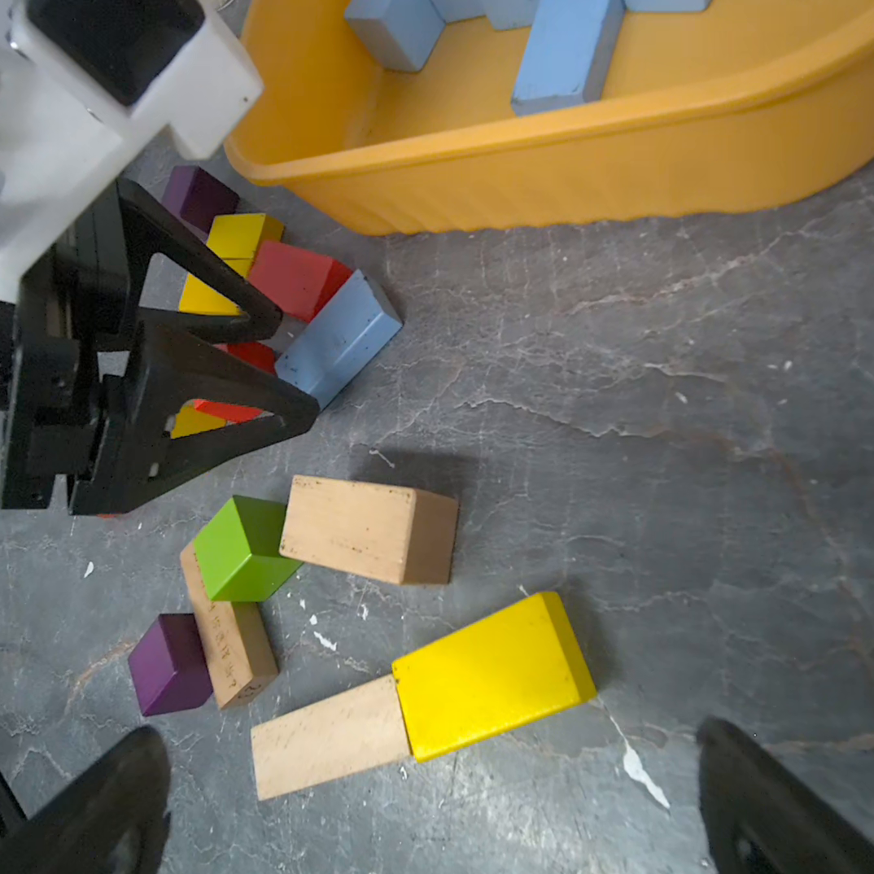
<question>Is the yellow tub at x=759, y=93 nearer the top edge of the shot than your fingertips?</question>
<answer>Yes.</answer>
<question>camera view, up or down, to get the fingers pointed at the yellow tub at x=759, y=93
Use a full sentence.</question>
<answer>In the wrist camera image, pointing straight at the yellow tub at x=759, y=93 requires the gripper to move up.</answer>
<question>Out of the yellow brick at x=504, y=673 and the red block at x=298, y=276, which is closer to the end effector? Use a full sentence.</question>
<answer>Measured against the yellow brick at x=504, y=673 and the red block at x=298, y=276, the gripper tips sit closer to the yellow brick.</answer>
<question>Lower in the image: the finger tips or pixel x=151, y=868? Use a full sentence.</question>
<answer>In the image, pixel x=151, y=868 appears lower than the finger tips.</answer>
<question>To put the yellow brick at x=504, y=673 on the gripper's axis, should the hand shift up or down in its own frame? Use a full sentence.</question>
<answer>In gripper coordinates, pointing straight at the yellow brick at x=504, y=673 requires the gripper to move down.</answer>
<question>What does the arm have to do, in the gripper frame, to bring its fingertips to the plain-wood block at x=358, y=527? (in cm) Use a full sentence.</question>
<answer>In the gripper frame, the offset from the fingertips to the plain-wood block at x=358, y=527 is 2.6 centimeters to the left, 2.1 centimeters down and 9.2 centimeters forward.</answer>
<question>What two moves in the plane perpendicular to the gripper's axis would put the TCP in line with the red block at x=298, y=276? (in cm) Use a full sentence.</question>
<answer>In the gripper's frame, pointing the fingers straight at the red block at x=298, y=276 calls for a shift of 6.6 centimeters to the left and 3.6 centimeters up.</answer>
